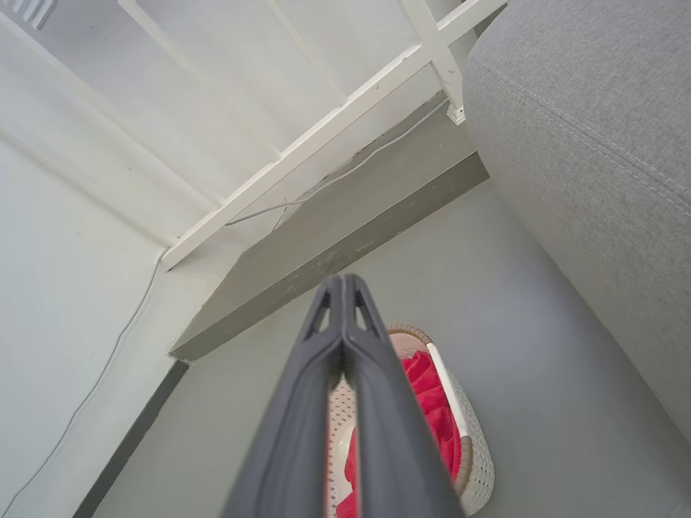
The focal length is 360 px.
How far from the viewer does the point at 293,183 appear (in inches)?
41.99

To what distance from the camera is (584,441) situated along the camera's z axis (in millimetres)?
387

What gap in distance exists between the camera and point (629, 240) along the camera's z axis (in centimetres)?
21.2

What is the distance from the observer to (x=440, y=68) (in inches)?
28.07

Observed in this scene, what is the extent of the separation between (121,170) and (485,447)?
3.162ft

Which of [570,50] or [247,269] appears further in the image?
[247,269]

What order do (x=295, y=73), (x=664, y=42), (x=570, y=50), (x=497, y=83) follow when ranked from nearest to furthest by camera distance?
(x=664, y=42) < (x=570, y=50) < (x=497, y=83) < (x=295, y=73)

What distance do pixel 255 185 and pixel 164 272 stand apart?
15.22 inches

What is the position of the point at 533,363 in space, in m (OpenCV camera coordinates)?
(0.243, 0.136, 0.465)

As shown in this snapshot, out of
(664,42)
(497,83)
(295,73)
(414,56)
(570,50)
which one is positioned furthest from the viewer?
(295,73)

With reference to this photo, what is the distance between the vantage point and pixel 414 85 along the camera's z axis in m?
0.94

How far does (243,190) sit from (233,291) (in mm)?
304

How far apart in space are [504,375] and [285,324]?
0.53 meters

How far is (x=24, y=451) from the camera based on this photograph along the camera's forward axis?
798 mm

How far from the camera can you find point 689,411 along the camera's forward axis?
221 mm

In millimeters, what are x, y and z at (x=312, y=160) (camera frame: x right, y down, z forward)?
(-99, -296, 1049)

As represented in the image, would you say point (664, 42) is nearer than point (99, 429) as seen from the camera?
Yes

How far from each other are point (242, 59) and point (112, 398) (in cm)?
96.2

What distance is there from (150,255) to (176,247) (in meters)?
0.08

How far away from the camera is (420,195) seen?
74.0 centimetres

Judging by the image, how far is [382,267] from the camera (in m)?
0.76

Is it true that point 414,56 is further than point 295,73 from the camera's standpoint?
No

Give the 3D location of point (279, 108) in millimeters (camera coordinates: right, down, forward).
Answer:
(-181, -416, 964)
